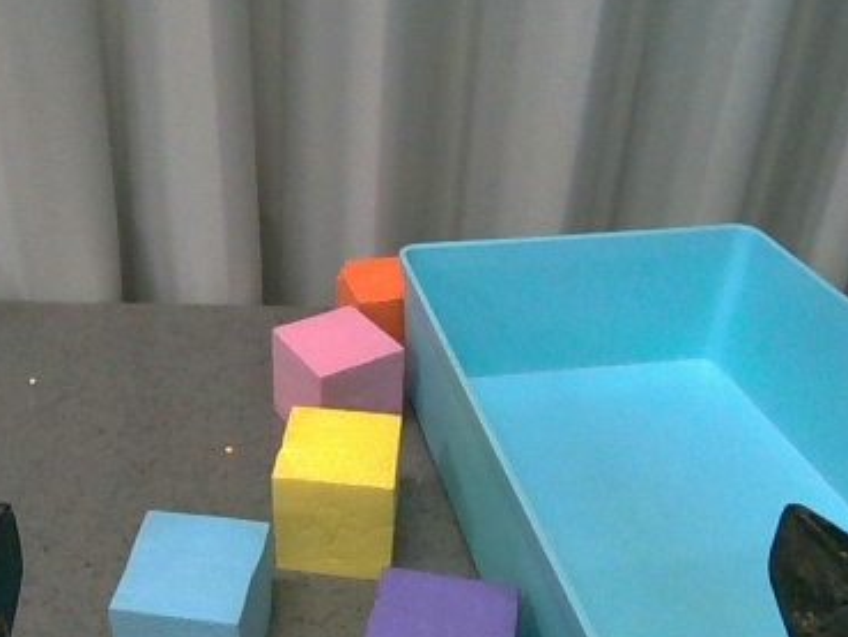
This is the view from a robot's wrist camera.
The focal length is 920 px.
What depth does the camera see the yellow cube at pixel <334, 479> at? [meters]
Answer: Roughly 0.445 meters.
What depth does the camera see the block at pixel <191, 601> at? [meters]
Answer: Roughly 0.389 meters.
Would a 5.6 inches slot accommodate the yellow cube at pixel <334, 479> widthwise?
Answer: yes
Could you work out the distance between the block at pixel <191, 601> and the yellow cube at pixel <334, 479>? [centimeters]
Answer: About 9.4 centimeters, straight-line.
